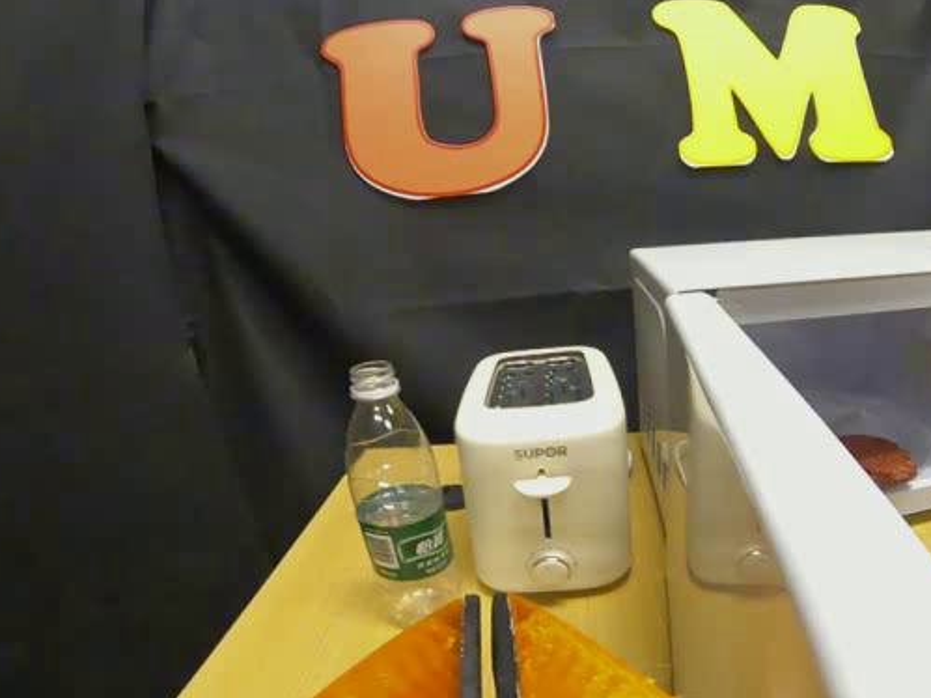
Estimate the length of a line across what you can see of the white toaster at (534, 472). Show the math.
Physical size ≈ 12.1 cm
Edges: (463, 481), (632, 462)
Apparent size = sqrt((632 - 463)^2 + (481 - 462)^2) = 170 px
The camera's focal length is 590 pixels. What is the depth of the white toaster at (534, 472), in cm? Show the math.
Distance from the camera = focal length * physical size / apparent size = 590 * 12.1 / 170 = 42.0 cm
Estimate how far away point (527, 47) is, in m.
0.751
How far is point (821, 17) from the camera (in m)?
0.721
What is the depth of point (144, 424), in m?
0.700
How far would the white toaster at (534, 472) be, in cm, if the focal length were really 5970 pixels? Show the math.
Distance from the camera = focal length * physical size / apparent size = 5970 * 12.1 / 170 = 424.9 cm
